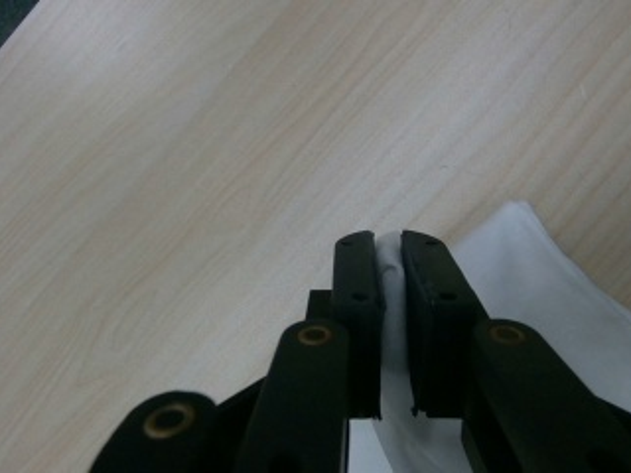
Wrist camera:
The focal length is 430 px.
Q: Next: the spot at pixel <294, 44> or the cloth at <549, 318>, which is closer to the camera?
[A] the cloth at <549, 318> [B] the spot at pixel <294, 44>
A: A
